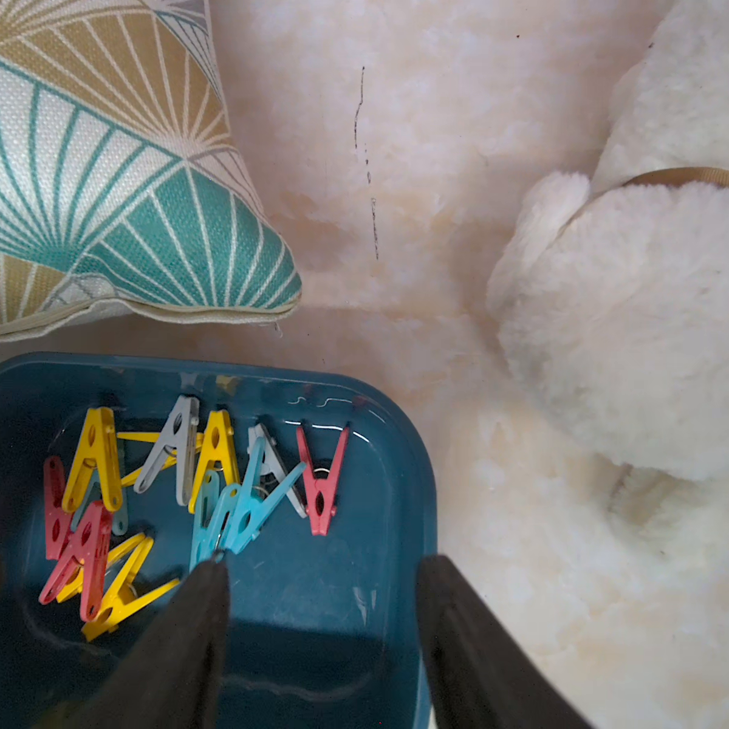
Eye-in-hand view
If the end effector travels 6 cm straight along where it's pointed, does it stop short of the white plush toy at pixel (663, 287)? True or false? true
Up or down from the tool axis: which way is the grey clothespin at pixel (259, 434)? down
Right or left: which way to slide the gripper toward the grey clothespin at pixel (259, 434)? left
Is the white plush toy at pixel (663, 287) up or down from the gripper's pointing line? up
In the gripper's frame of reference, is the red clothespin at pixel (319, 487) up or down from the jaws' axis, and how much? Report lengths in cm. 7.6 cm down
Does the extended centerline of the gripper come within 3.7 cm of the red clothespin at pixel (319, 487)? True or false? false
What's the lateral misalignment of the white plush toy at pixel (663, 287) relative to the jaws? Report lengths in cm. 12.4 cm to the right
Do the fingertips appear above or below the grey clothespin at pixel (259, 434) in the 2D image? below
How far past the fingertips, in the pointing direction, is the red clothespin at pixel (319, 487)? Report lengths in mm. 114 mm
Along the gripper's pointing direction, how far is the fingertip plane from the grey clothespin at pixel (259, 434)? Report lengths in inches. 5.3 in
